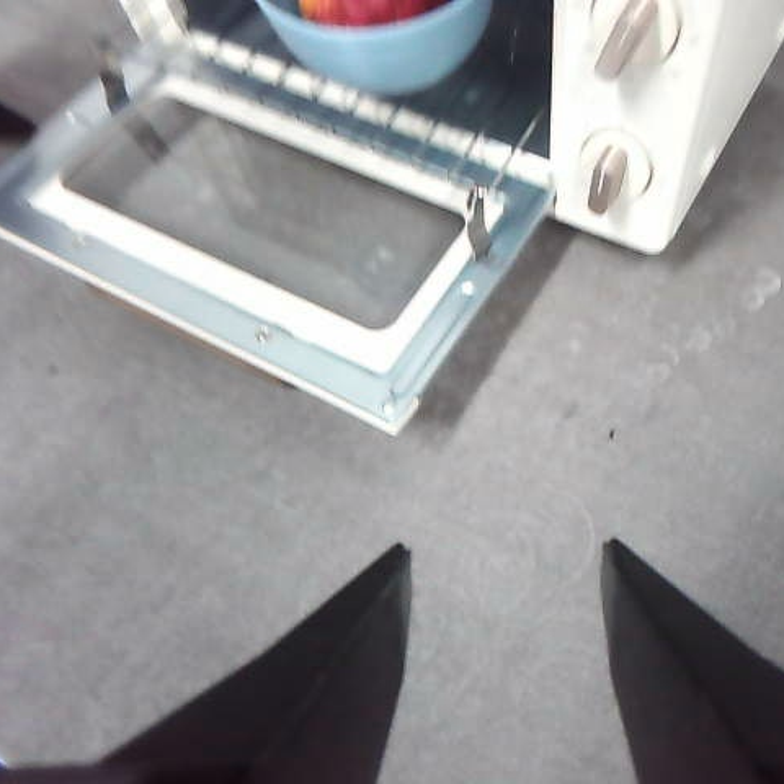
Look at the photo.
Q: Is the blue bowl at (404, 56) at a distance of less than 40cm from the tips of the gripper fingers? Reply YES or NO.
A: YES
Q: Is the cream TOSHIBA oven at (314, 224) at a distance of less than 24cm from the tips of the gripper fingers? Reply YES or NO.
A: NO
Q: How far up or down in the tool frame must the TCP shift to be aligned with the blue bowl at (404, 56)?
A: up 9.2cm
